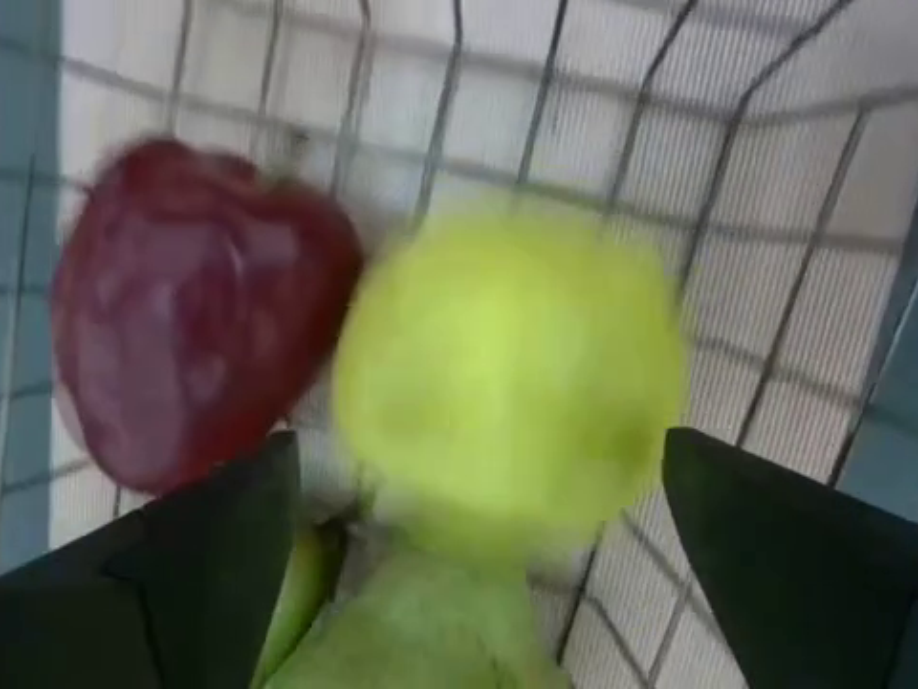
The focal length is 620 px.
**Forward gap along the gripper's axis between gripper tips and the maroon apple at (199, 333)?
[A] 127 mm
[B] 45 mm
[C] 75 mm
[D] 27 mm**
D

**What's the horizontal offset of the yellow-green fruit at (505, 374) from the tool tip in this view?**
4 mm right

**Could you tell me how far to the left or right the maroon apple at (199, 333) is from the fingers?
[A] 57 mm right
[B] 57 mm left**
B

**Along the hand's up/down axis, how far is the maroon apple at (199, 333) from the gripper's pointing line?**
14 mm up

